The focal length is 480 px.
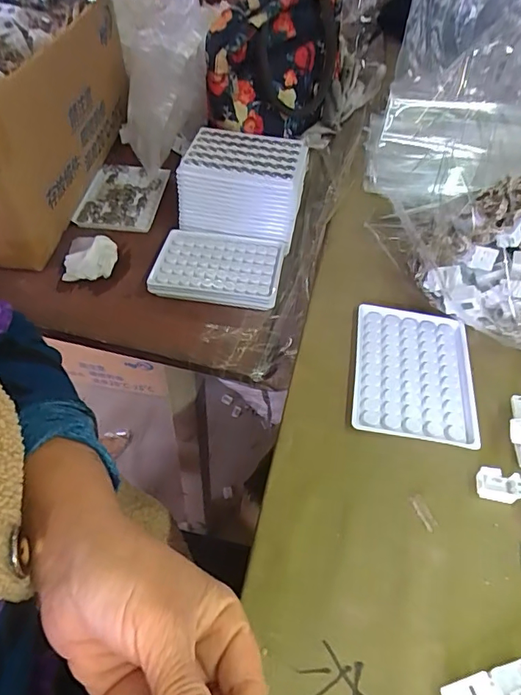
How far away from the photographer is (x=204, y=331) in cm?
46.4

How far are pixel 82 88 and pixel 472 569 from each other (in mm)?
591

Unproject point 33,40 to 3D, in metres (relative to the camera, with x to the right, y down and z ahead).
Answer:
(-0.235, -0.319, 0.496)

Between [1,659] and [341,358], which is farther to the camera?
[341,358]

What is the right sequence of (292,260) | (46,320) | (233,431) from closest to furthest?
1. (46,320)
2. (292,260)
3. (233,431)

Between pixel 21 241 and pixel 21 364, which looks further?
pixel 21 241

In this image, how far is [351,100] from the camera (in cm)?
66.3

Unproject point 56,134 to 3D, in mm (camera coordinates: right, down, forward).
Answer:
(-209, -218, 489)

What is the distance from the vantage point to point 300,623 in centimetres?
27.5

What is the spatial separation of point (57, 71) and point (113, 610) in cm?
52.0

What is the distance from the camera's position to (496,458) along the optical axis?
34.6cm

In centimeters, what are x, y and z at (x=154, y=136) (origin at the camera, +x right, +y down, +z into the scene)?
(-12.6, -25.1, 56.8)

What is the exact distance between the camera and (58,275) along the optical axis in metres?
0.501

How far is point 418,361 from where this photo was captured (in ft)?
1.295

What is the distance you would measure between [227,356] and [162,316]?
0.083m

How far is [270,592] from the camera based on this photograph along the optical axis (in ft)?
0.933

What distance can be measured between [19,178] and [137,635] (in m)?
0.404

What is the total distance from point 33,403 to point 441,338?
0.322 meters

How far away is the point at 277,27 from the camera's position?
0.586 m

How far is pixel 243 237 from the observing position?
52.4 centimetres

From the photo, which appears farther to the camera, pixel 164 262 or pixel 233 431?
pixel 233 431

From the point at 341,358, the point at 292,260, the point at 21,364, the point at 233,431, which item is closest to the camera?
the point at 21,364

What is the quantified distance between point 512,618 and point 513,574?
26 millimetres
